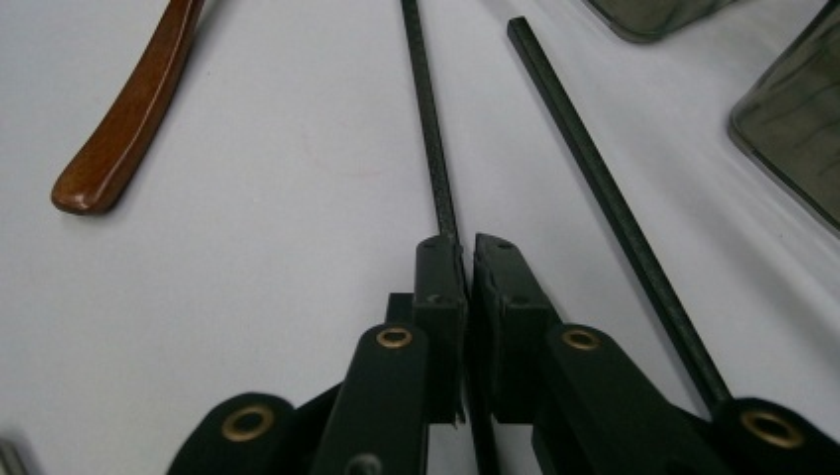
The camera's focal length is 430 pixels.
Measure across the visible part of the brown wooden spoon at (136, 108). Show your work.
True span ≈ 1.5 cm
Edges: (119, 97), (159, 122)
Span in pixels = √((159 - 119)² + (122 - 97)²) = 47 px
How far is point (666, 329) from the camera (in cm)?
10.5
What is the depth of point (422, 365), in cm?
6.2
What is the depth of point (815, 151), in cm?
10.8
